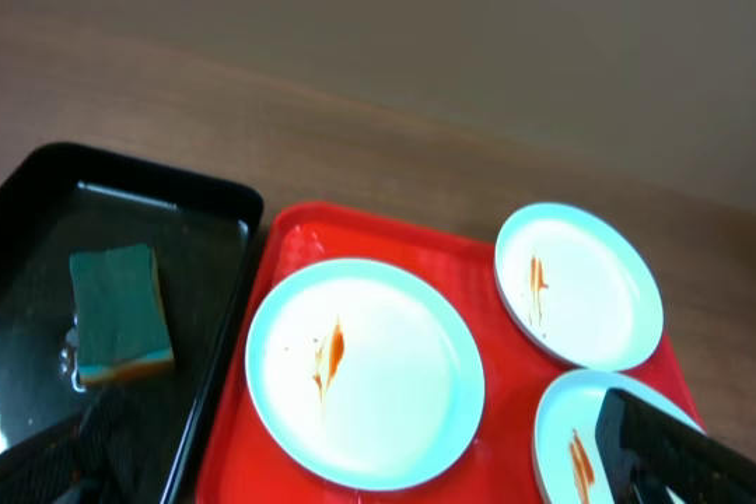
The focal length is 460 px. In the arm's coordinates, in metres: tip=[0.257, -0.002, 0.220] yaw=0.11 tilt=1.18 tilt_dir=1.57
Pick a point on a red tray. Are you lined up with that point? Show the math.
Red tray: at (251, 473)
Where the gripper would land if it went straight down: below the picture
Error right in the picture ≈ -0.015 m
Error up in the picture ≈ 0.045 m
Picture right, in the arm's axes = (cos(yaw), sin(yaw)) = (cos(0.11), sin(0.11)) = (0.994, 0.110)
Picture up, in the arm's axes = (-sin(yaw), cos(yaw)) = (-0.110, 0.994)
Move = error right · picture right + error up · picture up = -0.015 · (0.994, 0.110) + 0.045 · (-0.110, 0.994) = (-0.020, 0.043) m
Target = tip + move = (0.257, -0.002) + (-0.020, 0.043) = (0.237, 0.041) m
Length of the move = √((-0.020)² + 0.043²) = 0.047 m
Lined up (within 0.02 m)? 0.047 ≥ 0.02, so no
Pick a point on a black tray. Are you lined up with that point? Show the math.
Black tray: at (86, 198)
Where the gripper would land if it went straight down: below the picture
Error right in the picture ≈ -0.192 m
Error up in the picture ≈ 0.253 m
Picture right, in the arm's axes = (cos(yaw), sin(yaw)) = (cos(0.11), sin(0.11)) = (0.994, 0.110)
Picture up, in the arm's axes = (-sin(yaw), cos(yaw)) = (-0.110, 0.994)
Move = error right · picture right + error up · picture up = -0.192 · (0.994, 0.110) + 0.253 · (-0.110, 0.994) = (-0.219, 0.230) m
Target = tip + move = (0.257, -0.002) + (-0.219, 0.230) = (0.038, 0.228) m
Length of the move = √((-0.219)² + 0.230²) = 0.318 m
Lined up (within 0.02 m)? 0.318 ≥ 0.02, so no
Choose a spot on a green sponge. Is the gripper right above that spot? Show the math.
Green sponge: at (123, 333)
Where the gripper would land if it went straight down: below the picture
Error right in the picture ≈ -0.113 m
Error up in the picture ≈ 0.117 m
Picture right, in the arm's axes = (cos(yaw), sin(yaw)) = (cos(0.11), sin(0.11)) = (0.994, 0.110)
Picture up, in the arm's axes = (-sin(yaw), cos(yaw)) = (-0.110, 0.994)
Move = error right · picture right + error up · picture up = -0.113 · (0.994, 0.110) + 0.117 · (-0.110, 0.994) = (-0.125, 0.104) m
Target = tip + move = (0.257, -0.002) + (-0.125, 0.104) = (0.132, 0.102) m
Length of the move = √((-0.125)² + 0.104²) = 0.163 m
Lined up (within 0.02 m)? 0.163 ≥ 0.02, so no
